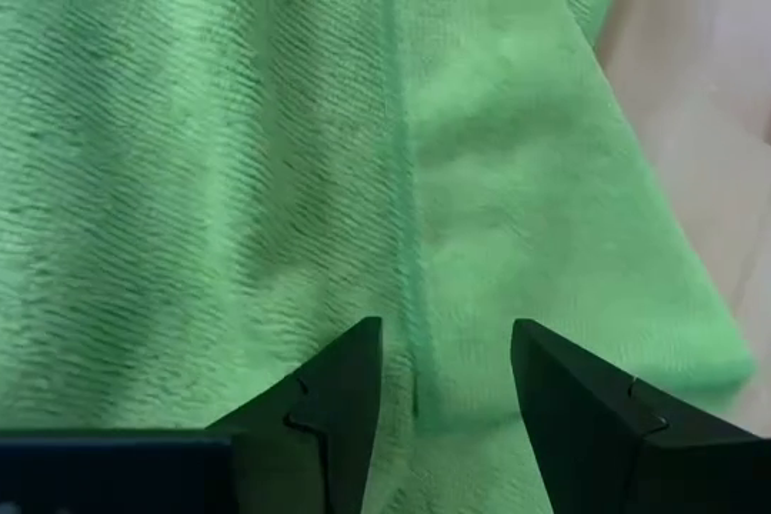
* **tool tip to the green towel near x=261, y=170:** 6.1 centimetres
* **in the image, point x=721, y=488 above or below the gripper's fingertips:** below
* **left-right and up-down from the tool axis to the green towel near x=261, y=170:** left by 4.6 centimetres; up by 3.8 centimetres
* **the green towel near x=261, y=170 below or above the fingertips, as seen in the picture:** above
